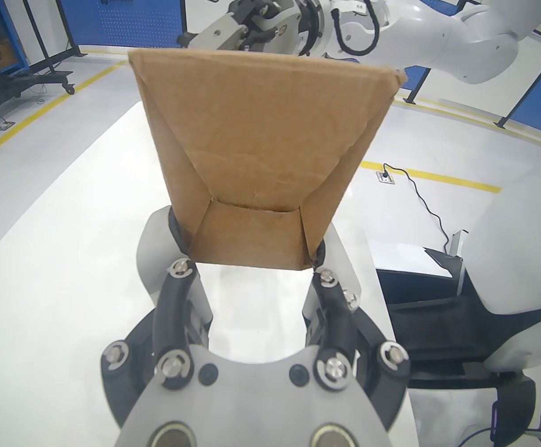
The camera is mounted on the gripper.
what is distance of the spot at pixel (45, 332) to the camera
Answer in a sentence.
The distance from the camera to the spot at pixel (45, 332) is 21.1 cm.
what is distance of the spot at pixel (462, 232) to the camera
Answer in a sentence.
The distance from the camera to the spot at pixel (462, 232) is 130.2 cm.
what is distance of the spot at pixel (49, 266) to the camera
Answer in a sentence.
The distance from the camera to the spot at pixel (49, 266) is 25.9 cm.
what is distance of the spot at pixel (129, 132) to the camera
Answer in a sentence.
The distance from the camera to the spot at pixel (129, 132) is 48.4 cm.
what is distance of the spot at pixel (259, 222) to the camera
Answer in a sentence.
The distance from the camera to the spot at pixel (259, 222) is 9.6 cm.
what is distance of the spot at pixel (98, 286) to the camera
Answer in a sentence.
The distance from the camera to the spot at pixel (98, 286) is 25.9 cm.
